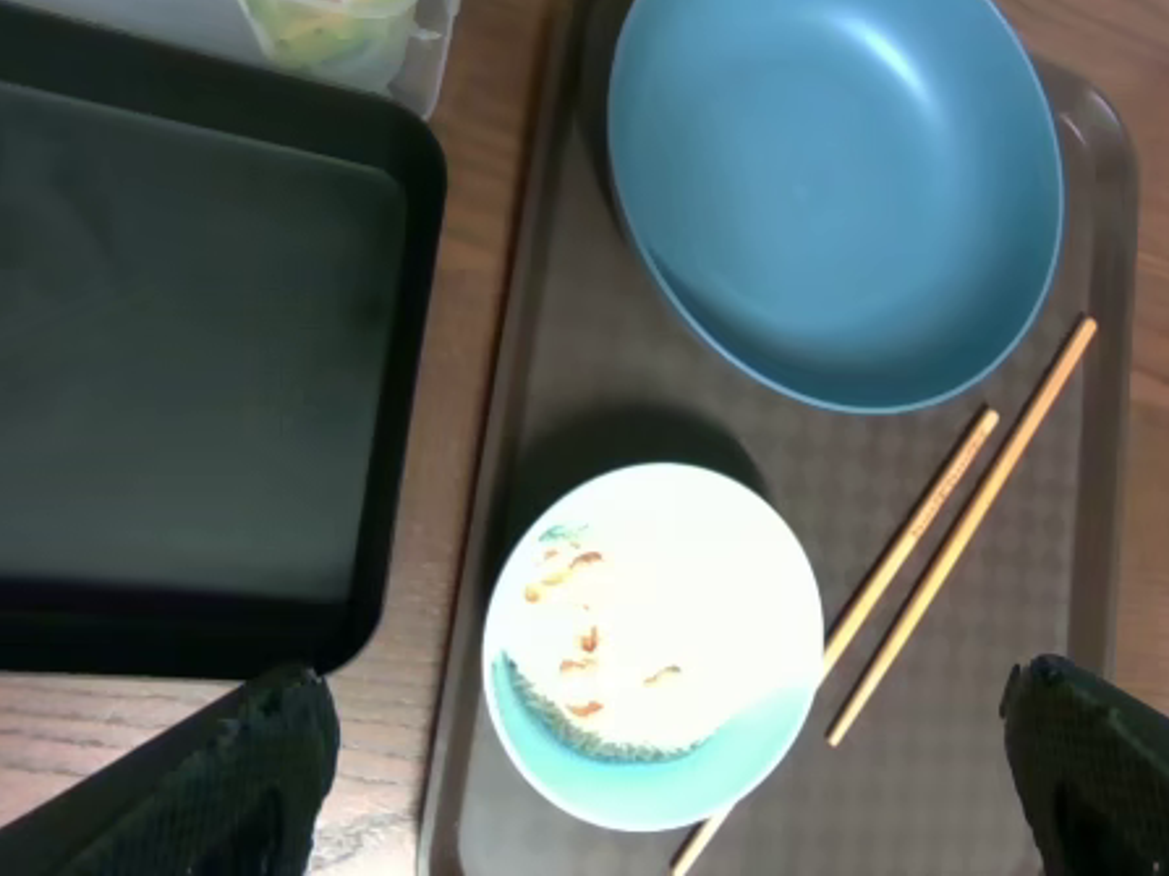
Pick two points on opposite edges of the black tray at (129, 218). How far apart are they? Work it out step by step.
True size ~ 19.2 cm
Opposite edges: (111, 673), (133, 41)
Size in pixels = sqrt((133 - 111)**2 + (673 - 41)**2) = 632 px
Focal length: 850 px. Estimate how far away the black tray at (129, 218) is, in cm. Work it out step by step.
Distance = focal length * true size / size in pixels = 850 * 19.2 / 632 = 25.8 cm
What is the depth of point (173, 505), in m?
0.277
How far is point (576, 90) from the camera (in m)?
0.340
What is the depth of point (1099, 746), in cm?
7.5
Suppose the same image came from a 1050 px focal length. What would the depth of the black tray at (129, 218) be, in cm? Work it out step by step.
Distance = focal length * true size / size in pixels = 1050 * 19.2 / 632 = 31.9 cm
